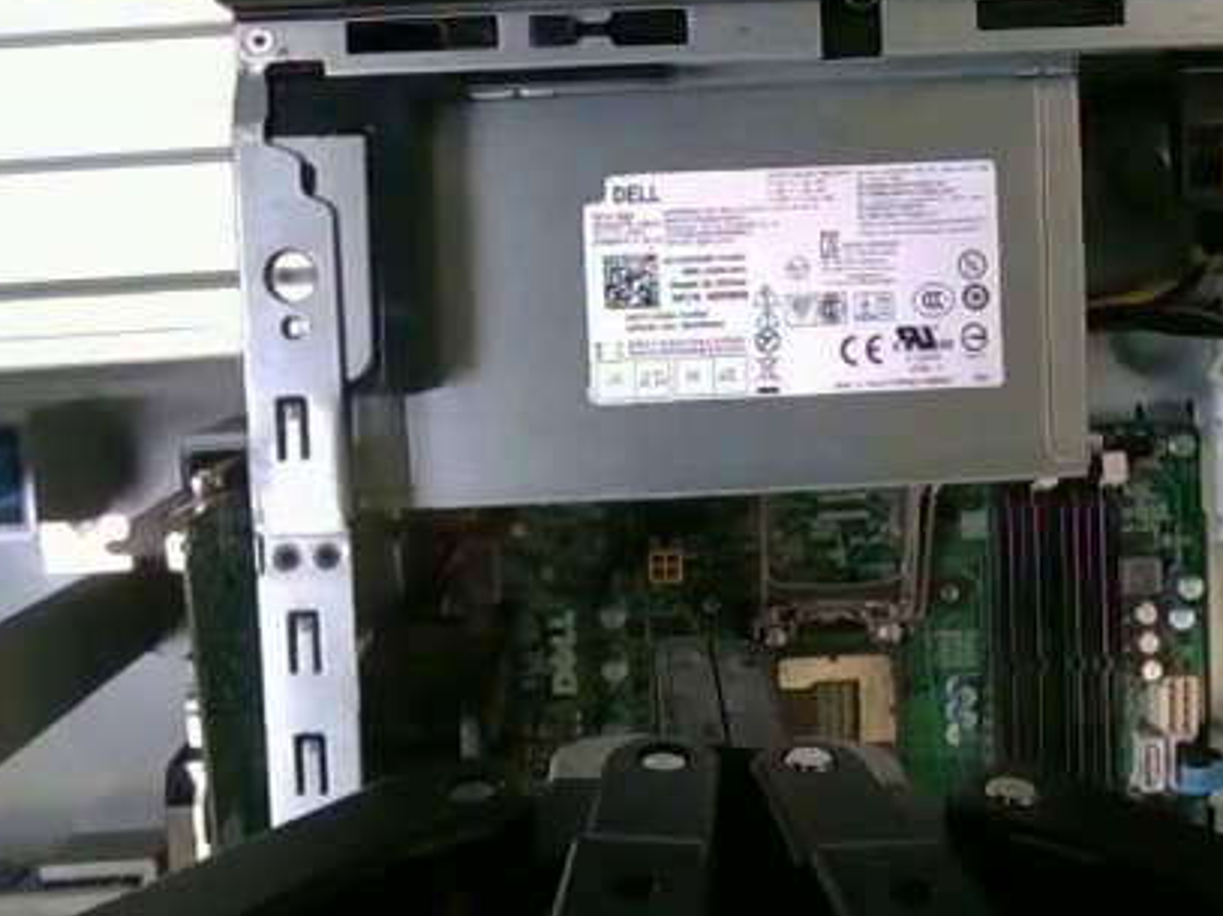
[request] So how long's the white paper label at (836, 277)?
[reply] roughly 7.7 centimetres
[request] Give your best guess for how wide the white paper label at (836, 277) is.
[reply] roughly 4.2 centimetres
